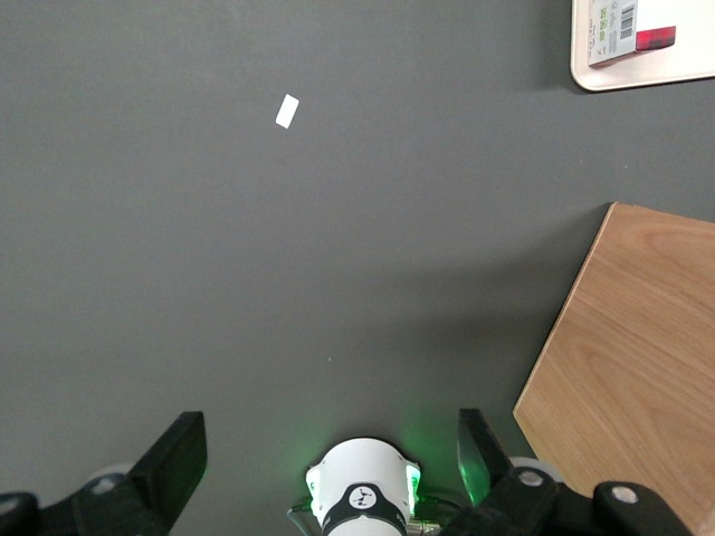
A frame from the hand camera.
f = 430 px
Q: Give me the depth of the surface at (632,382).
A) 46.1 cm
B) 366.0 cm
C) 91.9 cm
D) 183.4 cm
A: A) 46.1 cm
Q: The surface at (44,420) — depth?
A) 136.1 cm
B) 68.2 cm
A: B) 68.2 cm
Q: Compare the depth of the surface at (480,217) and the surface at (419,438). Which is farther?
A) the surface at (480,217)
B) the surface at (419,438)
A: B) the surface at (419,438)
